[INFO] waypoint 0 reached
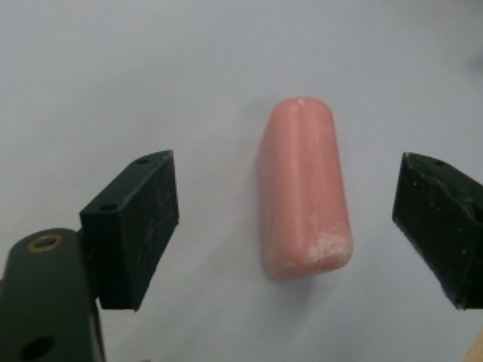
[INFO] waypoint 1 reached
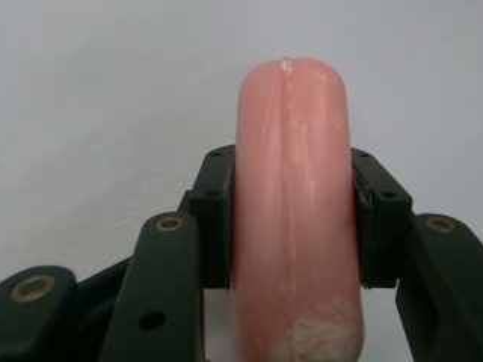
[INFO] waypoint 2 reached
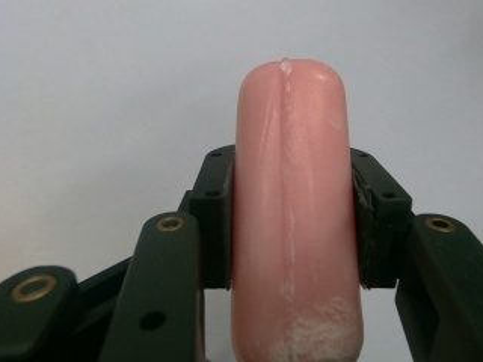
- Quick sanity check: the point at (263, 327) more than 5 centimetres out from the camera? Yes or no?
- Yes
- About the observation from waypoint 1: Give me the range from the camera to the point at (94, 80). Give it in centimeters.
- Around 13 centimetres
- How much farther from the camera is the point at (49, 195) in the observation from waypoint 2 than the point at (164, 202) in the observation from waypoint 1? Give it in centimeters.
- 7 centimetres
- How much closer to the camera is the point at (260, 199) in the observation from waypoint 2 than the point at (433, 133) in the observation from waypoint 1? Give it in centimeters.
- 6 centimetres
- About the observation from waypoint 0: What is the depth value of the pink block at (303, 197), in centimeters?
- Around 13 centimetres
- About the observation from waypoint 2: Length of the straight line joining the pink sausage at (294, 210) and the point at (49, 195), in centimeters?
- Around 16 centimetres
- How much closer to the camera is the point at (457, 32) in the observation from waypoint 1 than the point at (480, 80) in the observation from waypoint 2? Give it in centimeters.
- 10 centimetres
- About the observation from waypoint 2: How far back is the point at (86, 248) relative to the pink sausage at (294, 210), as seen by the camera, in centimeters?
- Around 10 centimetres
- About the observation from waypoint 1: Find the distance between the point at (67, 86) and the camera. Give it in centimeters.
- Around 13 centimetres
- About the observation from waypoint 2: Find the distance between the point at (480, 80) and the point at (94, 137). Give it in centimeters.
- Around 30 centimetres
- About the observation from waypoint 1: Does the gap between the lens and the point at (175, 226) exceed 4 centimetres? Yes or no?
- Yes
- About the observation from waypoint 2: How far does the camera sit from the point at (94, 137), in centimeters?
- Around 21 centimetres
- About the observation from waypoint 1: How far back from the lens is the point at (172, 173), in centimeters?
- Around 13 centimetres
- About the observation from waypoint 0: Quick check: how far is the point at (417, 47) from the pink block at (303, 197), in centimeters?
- Around 19 centimetres
